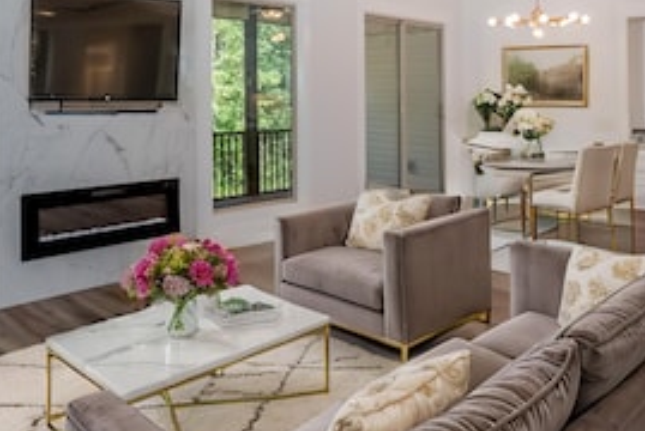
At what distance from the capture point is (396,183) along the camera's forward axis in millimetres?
7637

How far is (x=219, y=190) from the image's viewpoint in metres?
6.01

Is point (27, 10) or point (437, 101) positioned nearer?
point (27, 10)

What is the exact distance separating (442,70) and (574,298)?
575 centimetres

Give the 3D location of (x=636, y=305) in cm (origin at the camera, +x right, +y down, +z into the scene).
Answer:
(91, 24, 204)

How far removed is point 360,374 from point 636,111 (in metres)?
5.69

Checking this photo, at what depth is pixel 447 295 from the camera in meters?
3.71

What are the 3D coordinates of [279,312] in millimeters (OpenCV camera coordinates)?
(-211, 428, 3144)

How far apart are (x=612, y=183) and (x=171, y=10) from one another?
4142 millimetres

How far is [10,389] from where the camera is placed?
320cm

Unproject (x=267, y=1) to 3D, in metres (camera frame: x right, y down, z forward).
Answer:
(-0.53, -2.04, 5.88)

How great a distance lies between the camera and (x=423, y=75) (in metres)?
7.95

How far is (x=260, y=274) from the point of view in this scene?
16.9 feet

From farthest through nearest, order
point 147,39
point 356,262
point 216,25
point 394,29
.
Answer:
1. point 394,29
2. point 216,25
3. point 147,39
4. point 356,262

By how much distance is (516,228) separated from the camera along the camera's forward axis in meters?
6.68

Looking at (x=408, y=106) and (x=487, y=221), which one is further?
(x=408, y=106)

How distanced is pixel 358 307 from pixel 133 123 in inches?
90.6

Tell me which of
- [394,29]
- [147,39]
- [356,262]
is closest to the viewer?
[356,262]

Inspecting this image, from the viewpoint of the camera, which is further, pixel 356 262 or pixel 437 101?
pixel 437 101

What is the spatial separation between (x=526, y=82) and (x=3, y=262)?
6171mm

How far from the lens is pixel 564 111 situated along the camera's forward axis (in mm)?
7705

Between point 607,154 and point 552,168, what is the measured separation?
468mm

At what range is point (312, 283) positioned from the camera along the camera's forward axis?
382 centimetres
